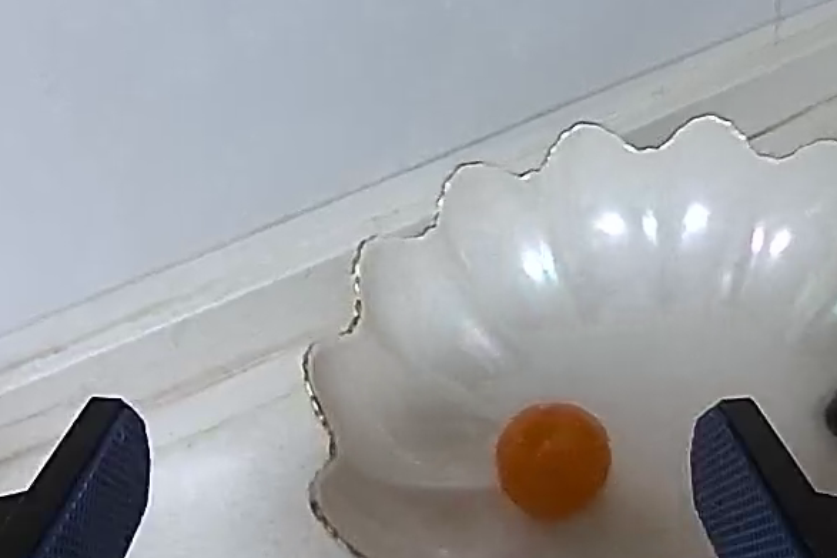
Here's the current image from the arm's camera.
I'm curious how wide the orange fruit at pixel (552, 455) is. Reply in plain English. Maybe 1.7 inches.
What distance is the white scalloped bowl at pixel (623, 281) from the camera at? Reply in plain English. 15.9 inches or so.
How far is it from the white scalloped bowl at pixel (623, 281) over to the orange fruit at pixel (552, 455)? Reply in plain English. Somewhere around 4.6 inches.
